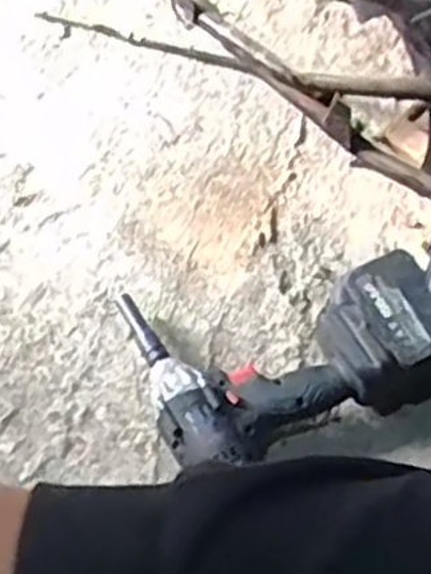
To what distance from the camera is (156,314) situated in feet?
2.81

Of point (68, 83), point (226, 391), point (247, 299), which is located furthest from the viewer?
point (68, 83)

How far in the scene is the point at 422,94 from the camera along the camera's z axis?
2.476ft

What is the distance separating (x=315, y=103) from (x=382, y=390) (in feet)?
0.84

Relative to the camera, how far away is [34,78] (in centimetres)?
100.9

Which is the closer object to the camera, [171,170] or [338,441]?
[338,441]

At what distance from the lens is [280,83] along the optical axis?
79.7 cm

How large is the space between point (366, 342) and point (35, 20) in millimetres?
571

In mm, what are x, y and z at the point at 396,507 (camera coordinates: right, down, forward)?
(59, 72, 294)

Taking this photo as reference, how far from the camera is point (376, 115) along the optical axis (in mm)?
957

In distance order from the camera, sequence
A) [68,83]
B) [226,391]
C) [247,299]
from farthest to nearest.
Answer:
[68,83]
[247,299]
[226,391]

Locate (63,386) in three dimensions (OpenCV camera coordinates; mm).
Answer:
(-140, 91, 824)

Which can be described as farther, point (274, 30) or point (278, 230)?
point (274, 30)

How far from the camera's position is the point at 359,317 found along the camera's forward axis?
2.520 feet

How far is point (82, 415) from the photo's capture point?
811 millimetres

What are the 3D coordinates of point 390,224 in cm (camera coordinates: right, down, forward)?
(17.5, -6.2, 90.1)

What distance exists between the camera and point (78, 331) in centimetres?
84.9

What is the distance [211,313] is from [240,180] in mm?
158

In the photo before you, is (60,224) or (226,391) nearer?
(226,391)

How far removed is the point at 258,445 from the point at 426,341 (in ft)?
0.54

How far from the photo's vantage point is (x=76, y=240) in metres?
0.90

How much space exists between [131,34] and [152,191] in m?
0.22

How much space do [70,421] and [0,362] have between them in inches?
3.63
